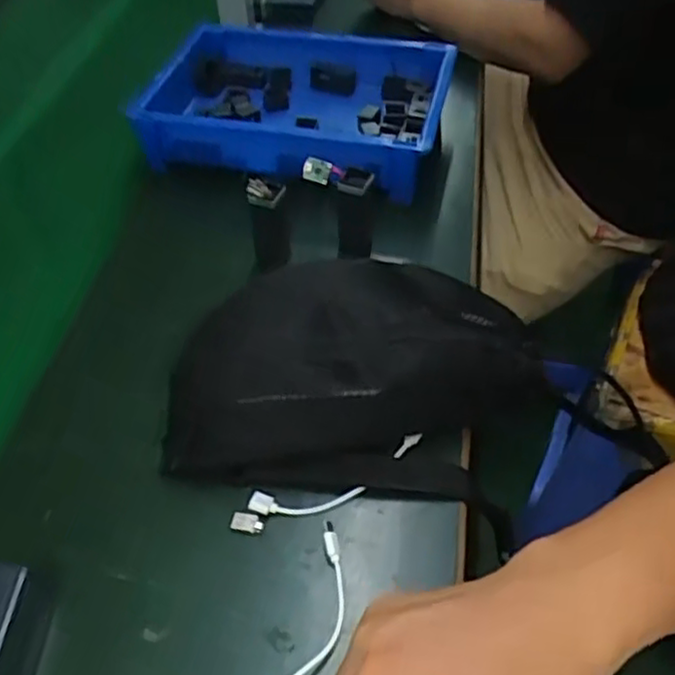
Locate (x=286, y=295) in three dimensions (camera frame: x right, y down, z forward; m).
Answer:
(-0.036, -0.030, 0.494)

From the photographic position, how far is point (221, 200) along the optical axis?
0.721 m

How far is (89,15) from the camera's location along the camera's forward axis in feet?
3.397

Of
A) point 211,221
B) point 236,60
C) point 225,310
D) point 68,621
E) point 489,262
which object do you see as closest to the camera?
point 68,621

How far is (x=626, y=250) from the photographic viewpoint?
0.998 meters

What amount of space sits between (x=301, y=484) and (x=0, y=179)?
0.920 metres

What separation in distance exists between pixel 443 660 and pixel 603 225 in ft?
2.667

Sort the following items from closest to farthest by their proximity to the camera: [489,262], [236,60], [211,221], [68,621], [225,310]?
[68,621], [225,310], [211,221], [236,60], [489,262]

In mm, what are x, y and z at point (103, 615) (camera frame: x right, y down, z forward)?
(-143, 169, 429)

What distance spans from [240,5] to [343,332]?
23.94 inches

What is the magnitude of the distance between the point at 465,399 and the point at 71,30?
0.896 metres

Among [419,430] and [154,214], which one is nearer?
[419,430]

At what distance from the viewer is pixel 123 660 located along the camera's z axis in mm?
411

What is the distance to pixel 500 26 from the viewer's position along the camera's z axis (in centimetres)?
84.1

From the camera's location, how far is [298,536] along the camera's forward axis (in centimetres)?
46.7

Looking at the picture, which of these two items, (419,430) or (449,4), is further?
(449,4)

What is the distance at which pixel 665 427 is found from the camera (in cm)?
84.3

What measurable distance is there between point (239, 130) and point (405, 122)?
0.179 metres

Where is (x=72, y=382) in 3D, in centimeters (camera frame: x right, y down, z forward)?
(-20.2, 3.5, 53.7)

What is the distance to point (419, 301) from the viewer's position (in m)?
0.516

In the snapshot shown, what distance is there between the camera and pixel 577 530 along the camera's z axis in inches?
13.25

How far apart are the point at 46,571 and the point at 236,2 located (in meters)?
0.729

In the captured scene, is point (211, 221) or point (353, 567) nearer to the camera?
point (353, 567)
